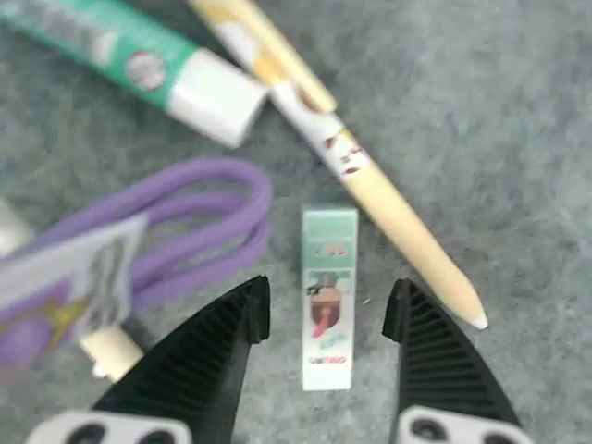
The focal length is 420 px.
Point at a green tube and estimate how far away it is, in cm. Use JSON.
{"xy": [121, 51], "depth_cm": 10.8}
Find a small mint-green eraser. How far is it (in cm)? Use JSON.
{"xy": [330, 319], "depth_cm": 13.8}
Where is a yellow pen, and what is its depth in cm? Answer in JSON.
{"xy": [370, 177], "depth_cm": 12.6}
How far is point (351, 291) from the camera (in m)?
0.14
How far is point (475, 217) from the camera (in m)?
0.14
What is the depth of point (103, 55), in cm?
10.9
